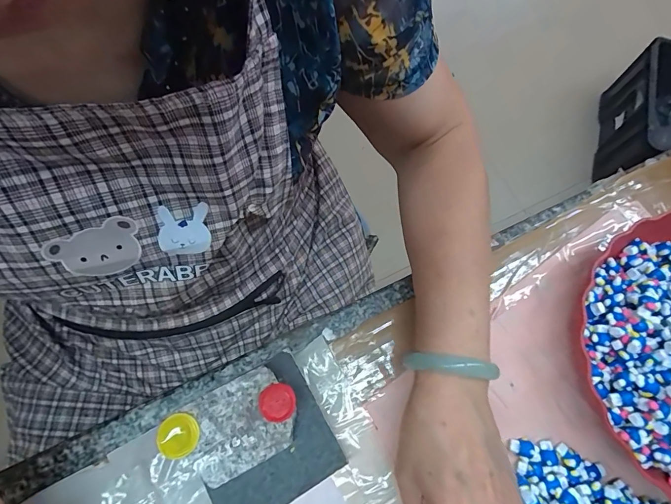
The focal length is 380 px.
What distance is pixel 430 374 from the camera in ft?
0.862

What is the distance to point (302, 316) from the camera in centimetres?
44.1

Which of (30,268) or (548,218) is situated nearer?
(30,268)

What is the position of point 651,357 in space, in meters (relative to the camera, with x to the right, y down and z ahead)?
(0.247, 0.082, 0.300)

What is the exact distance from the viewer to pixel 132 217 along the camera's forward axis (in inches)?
9.20

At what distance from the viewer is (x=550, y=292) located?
360mm

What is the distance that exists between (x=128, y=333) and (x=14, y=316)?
0.578 feet

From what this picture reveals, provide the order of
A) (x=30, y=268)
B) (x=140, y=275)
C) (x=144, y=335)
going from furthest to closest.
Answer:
1. (x=144, y=335)
2. (x=140, y=275)
3. (x=30, y=268)

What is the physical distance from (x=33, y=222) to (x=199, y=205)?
0.289 ft

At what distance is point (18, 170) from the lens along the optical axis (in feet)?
0.652

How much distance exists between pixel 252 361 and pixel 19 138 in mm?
226

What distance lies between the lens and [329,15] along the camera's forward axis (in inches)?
8.00

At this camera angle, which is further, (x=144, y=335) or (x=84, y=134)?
(x=144, y=335)

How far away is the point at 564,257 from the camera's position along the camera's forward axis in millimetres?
375

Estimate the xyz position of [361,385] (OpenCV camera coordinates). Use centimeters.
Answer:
(2.2, 11.3, 32.5)

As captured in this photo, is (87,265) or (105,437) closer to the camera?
(87,265)

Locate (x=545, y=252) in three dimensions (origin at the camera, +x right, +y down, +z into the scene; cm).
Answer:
(20.6, 0.1, 37.6)

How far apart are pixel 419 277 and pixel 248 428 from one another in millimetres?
173

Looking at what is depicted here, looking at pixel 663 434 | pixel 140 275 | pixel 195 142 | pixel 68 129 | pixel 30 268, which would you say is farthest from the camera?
pixel 663 434

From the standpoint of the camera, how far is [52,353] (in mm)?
409

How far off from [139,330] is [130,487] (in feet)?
0.450

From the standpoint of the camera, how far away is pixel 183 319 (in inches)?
15.10

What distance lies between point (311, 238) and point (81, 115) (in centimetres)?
27.5
